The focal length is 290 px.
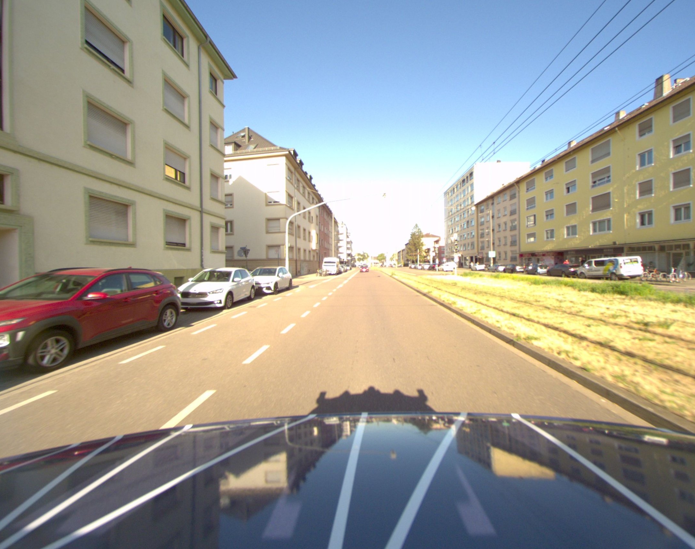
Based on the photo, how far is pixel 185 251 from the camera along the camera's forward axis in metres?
15.0

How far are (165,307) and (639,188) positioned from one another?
126ft

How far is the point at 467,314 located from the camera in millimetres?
8365

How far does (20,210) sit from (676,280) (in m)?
33.6

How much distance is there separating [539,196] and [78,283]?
51.1 m

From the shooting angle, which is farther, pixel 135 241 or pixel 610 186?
pixel 610 186

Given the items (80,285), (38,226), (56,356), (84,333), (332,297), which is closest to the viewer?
(56,356)

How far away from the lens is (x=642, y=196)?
84.4 feet

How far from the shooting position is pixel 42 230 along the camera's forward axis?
874cm

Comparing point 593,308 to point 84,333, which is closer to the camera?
point 84,333

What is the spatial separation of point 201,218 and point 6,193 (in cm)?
866

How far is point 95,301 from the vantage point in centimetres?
628

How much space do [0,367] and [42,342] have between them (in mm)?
535

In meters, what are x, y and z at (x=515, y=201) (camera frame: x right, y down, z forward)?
(29.65, -12.74, 49.19)

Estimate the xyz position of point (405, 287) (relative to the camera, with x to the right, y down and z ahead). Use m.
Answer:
(3.98, 0.84, 19.48)

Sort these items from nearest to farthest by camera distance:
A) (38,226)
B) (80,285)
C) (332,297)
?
1. (80,285)
2. (38,226)
3. (332,297)

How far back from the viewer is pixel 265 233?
3398 centimetres

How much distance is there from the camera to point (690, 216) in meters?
21.5

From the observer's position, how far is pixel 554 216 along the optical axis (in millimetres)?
39031

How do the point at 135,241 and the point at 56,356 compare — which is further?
the point at 135,241

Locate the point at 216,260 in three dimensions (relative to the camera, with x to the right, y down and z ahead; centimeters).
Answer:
(-772, -85, 1806)

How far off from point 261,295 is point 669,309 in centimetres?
1619

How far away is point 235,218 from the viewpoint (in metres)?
34.9
